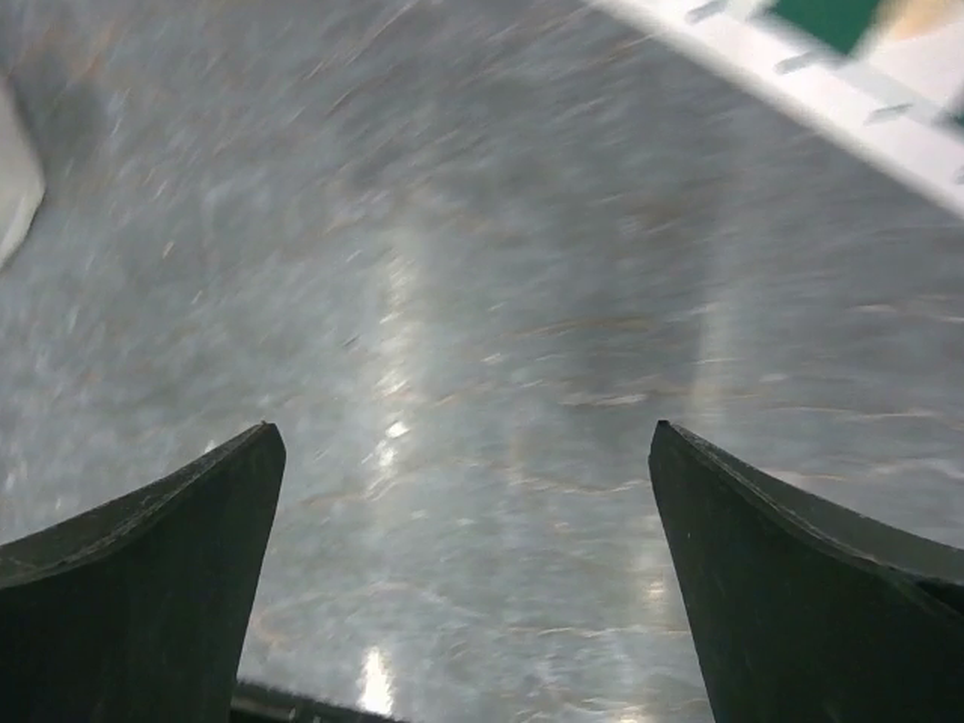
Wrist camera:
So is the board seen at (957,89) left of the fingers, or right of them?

That's right.

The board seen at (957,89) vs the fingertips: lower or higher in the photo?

The board seen at (957,89) is higher in the photo.

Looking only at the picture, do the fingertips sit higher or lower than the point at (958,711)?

The fingertips are higher in the picture.

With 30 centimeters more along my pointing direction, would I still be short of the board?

No.

